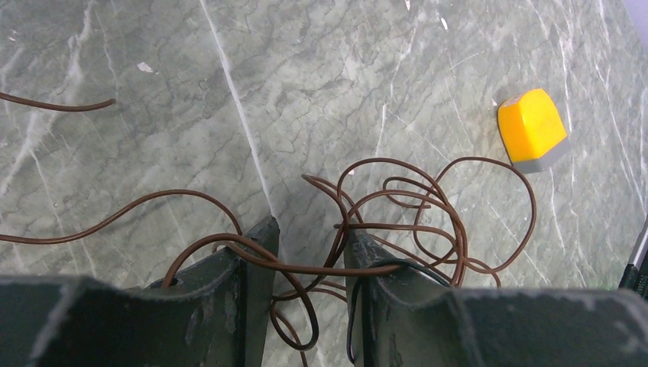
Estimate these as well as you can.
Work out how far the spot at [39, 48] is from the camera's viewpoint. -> The depth is 4.9in.
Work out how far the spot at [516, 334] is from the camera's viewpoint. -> The depth is 1.2in.
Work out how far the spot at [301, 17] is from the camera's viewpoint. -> The depth is 6.9in.
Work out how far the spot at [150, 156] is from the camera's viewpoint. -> The depth is 5.4in.
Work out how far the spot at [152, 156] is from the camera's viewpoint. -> The depth is 5.4in.
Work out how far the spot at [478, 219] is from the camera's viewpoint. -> The depth is 8.7in.
